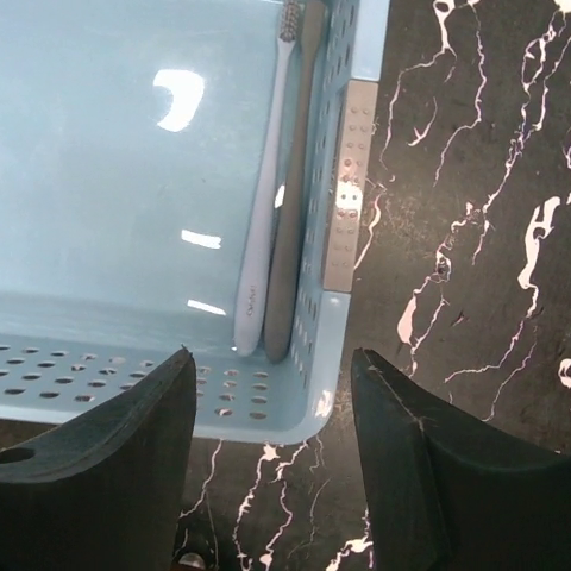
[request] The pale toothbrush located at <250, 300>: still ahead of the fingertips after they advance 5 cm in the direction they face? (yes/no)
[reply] Yes
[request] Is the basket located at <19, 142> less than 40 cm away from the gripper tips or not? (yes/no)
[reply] Yes
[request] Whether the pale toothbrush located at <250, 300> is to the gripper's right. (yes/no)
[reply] No
